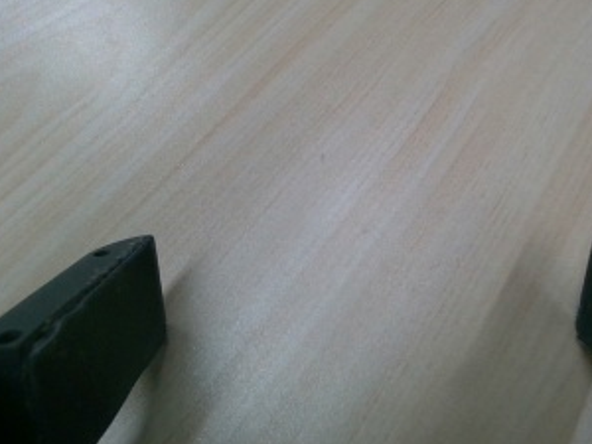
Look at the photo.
Q: Which is nearer to us in this shot, the spot at <464, 206> or the spot at <405, 423>?
A: Out of the spot at <464, 206> and the spot at <405, 423>, closest to the camera is the spot at <405, 423>.
Q: How far is the spot at <143, 186> from me, looking through this camera? A rough figure will do.
A: The depth of the spot at <143, 186> is 12 cm.
Q: What is the direct line distance between the spot at <413, 245> and the spot at <143, 186>? A rough figure will do.
A: distance from the spot at <413, 245> to the spot at <143, 186> is roughly 7 cm
Q: How much distance separates the camera from the spot at <413, 245>? A rough figure will do.
A: In this image, the depth of the spot at <413, 245> is roughly 10 cm.
Q: Checking: how far is the spot at <330, 194> from my camera right now? A rough figure will do.
A: Along the camera's viewing axis, the spot at <330, 194> is 11 cm out.
Q: What's the camera's distance to the spot at <324, 162>? A rough figure will do.
A: The distance from the camera to the spot at <324, 162> comes out to 12 cm.
Q: I'm wondering how far the spot at <405, 423> is from the spot at <338, 366>. A rough figure will do.
A: The direct distance between the spot at <338, 366> and the spot at <405, 423> works out to 2 cm.
